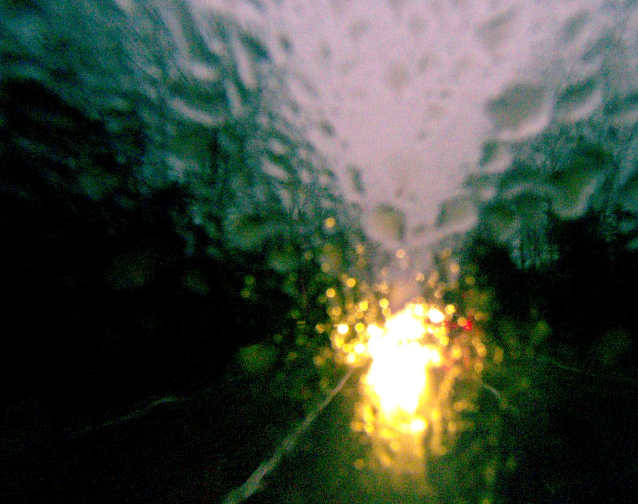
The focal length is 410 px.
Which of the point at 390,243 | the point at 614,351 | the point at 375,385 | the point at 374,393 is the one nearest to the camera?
the point at 374,393

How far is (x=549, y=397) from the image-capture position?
764 cm

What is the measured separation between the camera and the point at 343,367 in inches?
601

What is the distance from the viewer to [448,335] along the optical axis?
928 inches

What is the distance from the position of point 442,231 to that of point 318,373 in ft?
194

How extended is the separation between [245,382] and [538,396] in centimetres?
903

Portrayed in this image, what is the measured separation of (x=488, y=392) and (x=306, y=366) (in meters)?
9.42

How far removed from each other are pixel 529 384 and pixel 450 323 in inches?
580

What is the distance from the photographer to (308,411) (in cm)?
772

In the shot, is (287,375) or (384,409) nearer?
(384,409)

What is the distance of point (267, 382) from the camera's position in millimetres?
12429

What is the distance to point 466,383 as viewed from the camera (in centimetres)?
951

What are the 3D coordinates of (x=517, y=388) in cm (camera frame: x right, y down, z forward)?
(458, 312, 875)

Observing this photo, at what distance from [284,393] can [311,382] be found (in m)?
1.39

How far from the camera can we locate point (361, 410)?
7344mm

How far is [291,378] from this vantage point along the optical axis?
13087 mm

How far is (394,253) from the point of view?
71736mm

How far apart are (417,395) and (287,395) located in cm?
318

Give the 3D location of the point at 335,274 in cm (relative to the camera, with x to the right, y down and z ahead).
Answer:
(209, 284, 5431)

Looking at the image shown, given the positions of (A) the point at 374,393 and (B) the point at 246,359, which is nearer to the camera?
(A) the point at 374,393

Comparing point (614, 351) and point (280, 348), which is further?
point (280, 348)

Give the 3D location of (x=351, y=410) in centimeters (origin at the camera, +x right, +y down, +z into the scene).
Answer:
(55, 295, 750)

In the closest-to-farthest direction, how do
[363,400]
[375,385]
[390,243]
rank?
[363,400] → [375,385] → [390,243]
